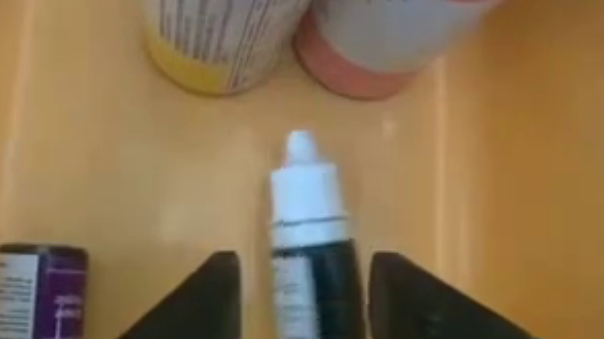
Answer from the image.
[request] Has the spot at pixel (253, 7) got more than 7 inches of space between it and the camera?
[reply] No.
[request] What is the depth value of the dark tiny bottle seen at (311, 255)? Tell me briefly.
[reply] Somewhere near 5 inches.
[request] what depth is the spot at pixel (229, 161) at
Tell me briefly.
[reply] Maybe 6 inches.
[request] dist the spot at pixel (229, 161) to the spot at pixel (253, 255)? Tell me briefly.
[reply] 1 inch or so.
